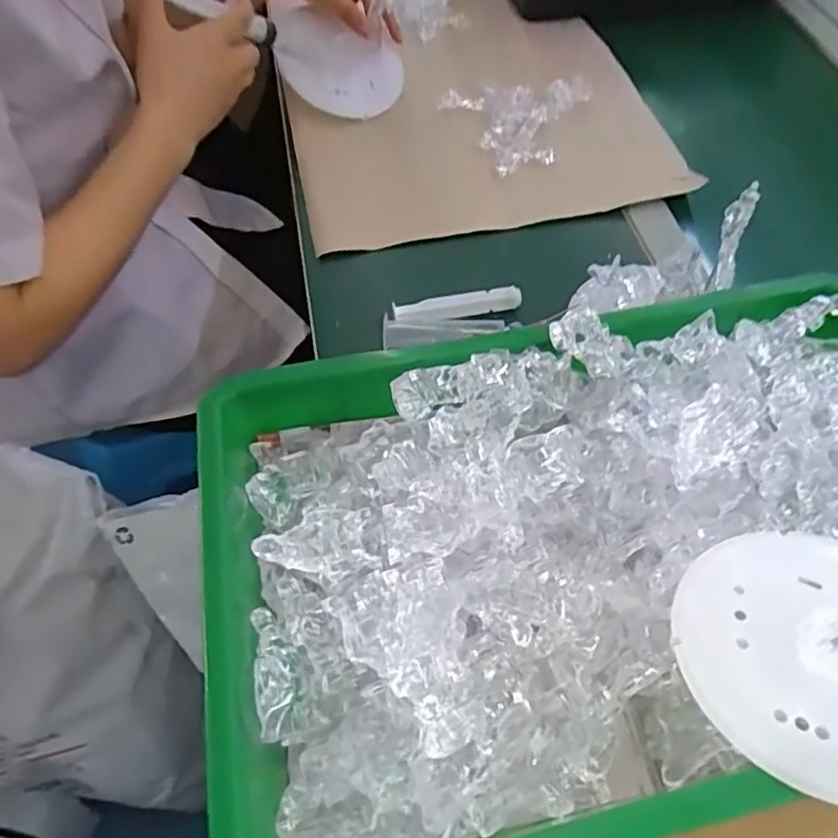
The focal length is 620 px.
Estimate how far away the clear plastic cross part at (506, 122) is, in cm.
61.7
